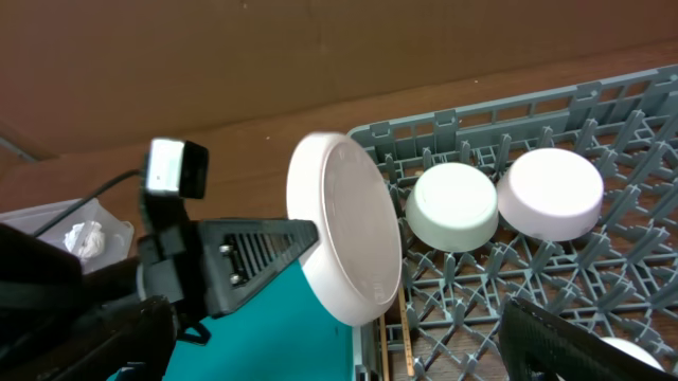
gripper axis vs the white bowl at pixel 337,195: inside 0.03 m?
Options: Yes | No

No

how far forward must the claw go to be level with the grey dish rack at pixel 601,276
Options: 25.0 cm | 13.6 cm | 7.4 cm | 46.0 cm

25.0 cm

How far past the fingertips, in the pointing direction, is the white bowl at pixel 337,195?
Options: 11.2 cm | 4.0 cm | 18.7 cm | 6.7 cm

18.7 cm

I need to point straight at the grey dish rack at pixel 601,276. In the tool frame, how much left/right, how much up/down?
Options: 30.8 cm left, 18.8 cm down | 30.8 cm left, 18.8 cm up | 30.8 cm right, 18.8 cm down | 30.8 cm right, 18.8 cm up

30.8 cm right, 18.8 cm down

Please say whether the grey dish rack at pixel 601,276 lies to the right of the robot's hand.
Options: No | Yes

Yes

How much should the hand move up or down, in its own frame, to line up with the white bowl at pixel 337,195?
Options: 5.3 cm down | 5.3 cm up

5.3 cm down

